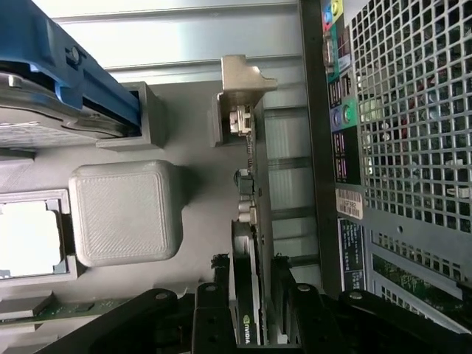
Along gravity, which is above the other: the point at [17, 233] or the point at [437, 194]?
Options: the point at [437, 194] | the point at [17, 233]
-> the point at [437, 194]
